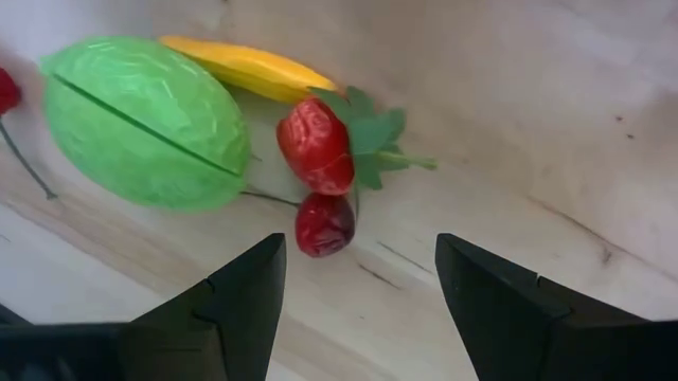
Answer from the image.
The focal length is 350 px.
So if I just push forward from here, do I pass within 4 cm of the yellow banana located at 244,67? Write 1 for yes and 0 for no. 0
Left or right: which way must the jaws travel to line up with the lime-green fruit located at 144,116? Left!
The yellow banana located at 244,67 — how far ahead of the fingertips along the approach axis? Estimated 1.0 in.
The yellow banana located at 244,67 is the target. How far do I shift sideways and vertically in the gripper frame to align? Move the gripper 1.6 in to the left and 2.1 in up.
